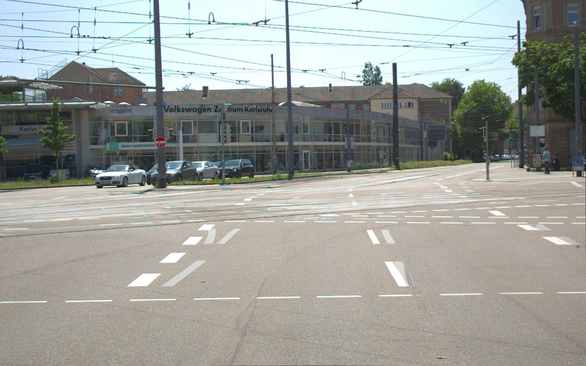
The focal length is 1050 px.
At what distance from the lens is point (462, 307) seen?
11.0 metres

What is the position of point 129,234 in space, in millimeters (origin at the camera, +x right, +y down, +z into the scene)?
(-3205, 1081, 20798)

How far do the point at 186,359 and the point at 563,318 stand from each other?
4058 mm

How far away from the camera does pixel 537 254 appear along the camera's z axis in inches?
667

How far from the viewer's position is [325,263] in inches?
613

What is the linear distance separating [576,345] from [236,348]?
2830 mm

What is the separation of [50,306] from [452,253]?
26.2ft

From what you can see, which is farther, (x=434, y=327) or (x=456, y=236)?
(x=456, y=236)

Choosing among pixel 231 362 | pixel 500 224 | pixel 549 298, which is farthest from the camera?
pixel 500 224

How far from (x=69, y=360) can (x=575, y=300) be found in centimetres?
599

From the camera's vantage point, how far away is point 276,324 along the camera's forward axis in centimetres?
991

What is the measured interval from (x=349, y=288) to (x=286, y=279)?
1161 millimetres

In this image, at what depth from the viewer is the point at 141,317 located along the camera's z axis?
33.8ft

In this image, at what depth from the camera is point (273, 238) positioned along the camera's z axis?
19648 mm

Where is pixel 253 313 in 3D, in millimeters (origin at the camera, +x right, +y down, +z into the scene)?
(-388, 1365, 10697)

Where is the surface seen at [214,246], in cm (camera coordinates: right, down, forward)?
(-135, 118, 1835)

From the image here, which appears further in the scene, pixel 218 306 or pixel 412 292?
pixel 412 292

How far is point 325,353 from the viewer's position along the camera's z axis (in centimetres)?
837

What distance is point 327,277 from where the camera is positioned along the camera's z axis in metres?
13.7

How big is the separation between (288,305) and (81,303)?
90.3 inches

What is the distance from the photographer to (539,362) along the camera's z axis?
8.01 m

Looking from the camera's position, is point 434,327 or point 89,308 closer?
point 434,327

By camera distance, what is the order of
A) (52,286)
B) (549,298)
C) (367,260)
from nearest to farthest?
(549,298)
(52,286)
(367,260)
